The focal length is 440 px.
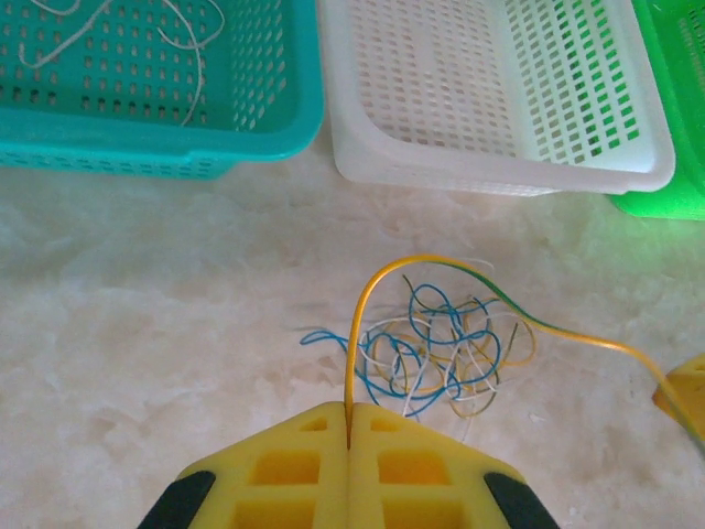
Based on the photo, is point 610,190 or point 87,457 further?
point 610,190

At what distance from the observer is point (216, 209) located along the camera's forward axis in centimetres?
28.8

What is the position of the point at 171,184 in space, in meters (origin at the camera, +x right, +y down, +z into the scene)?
(-0.113, -0.054, 0.282)

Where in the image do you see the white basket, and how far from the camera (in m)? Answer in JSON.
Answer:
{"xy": [496, 164], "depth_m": 0.244}

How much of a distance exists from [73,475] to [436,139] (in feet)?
1.11

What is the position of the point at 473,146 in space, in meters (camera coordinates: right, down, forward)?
(0.112, -0.107, 0.379)

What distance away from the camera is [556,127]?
0.38m

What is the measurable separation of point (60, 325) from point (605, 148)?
1.319ft

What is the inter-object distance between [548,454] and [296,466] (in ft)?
1.07

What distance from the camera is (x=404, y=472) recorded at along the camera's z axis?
73mm

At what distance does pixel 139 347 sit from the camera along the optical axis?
25.0cm

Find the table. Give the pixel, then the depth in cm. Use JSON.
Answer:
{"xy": [165, 331], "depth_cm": 25.8}

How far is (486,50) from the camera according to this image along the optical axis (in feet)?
1.38

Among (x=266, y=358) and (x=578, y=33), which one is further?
(x=578, y=33)

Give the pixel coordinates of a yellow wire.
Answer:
(350, 375)

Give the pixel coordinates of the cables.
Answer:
(440, 354)

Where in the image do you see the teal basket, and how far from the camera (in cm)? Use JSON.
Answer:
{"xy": [155, 137], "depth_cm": 17.8}

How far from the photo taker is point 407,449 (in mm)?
72

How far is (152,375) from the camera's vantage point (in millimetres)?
249

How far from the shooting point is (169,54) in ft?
0.98

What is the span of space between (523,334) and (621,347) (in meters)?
0.11

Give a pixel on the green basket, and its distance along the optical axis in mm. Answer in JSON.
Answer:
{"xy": [685, 138], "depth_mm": 340}

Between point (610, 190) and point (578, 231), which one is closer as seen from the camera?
point (610, 190)
